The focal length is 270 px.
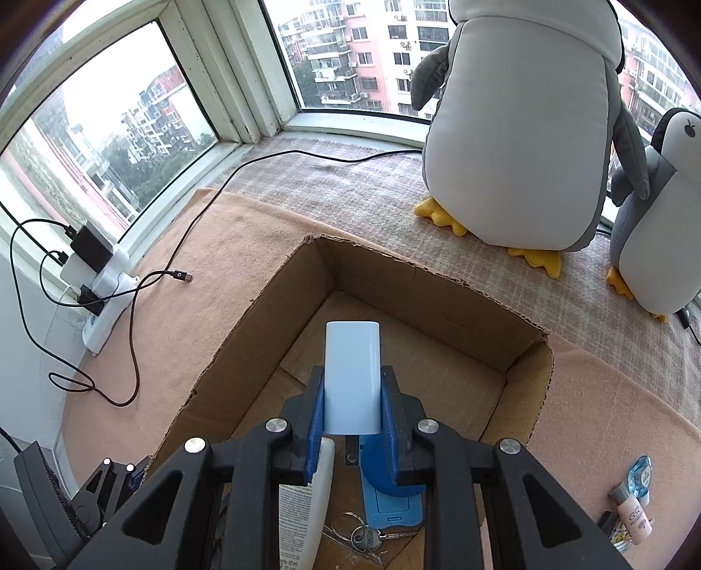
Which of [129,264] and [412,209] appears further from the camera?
[129,264]

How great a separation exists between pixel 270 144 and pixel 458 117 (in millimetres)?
344

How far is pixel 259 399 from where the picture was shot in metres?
0.192

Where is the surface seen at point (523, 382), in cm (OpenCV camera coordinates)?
(10.0, 4.5, 13.0)

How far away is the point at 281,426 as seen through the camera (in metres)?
0.077

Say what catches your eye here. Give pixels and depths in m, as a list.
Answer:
- white charger (353,377): 0.107 m

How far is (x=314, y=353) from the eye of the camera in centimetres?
19.8

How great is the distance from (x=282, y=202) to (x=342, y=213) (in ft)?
0.274

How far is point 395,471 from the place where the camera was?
0.213 ft

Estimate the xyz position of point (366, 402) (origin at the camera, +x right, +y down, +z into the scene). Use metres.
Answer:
(0.006, 0.039, 0.103)

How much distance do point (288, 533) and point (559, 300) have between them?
0.270 metres

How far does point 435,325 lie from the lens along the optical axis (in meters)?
0.177

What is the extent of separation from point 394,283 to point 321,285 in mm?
60

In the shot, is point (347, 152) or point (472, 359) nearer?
point (472, 359)

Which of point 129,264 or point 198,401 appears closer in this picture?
point 198,401

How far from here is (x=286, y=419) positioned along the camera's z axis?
8.4cm

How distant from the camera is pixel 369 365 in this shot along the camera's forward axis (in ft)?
0.358

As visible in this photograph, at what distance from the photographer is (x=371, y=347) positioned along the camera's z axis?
0.367ft
